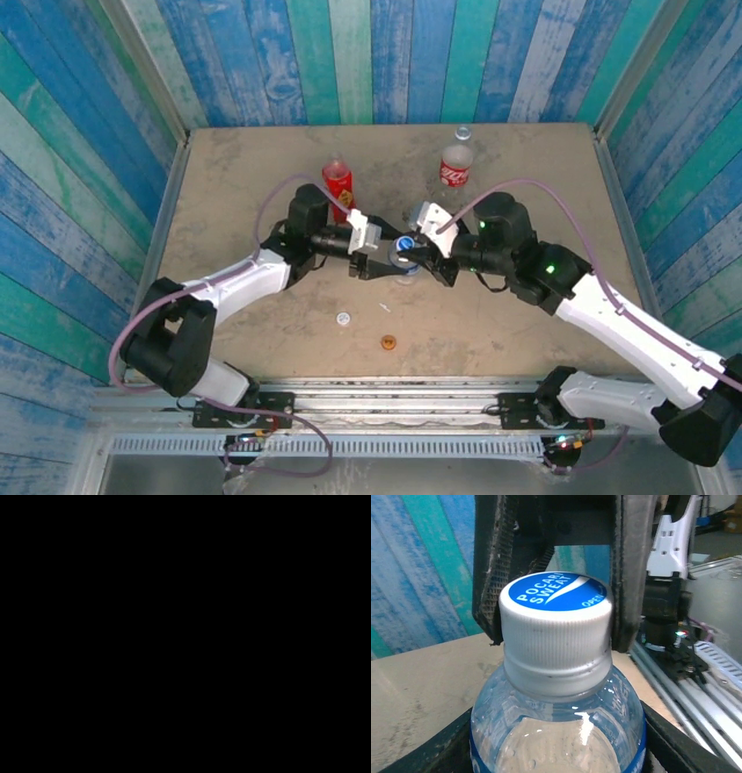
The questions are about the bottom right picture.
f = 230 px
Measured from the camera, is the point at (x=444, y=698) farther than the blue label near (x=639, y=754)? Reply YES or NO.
YES
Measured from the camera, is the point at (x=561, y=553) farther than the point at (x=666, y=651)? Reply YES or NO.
YES
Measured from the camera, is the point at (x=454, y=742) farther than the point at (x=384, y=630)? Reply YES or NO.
NO
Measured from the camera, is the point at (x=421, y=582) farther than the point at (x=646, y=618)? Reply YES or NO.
YES
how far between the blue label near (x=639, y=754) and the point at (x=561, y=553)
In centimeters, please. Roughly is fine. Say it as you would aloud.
sixty-three centimetres
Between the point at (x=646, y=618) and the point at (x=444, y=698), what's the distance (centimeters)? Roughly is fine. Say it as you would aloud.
forty-two centimetres
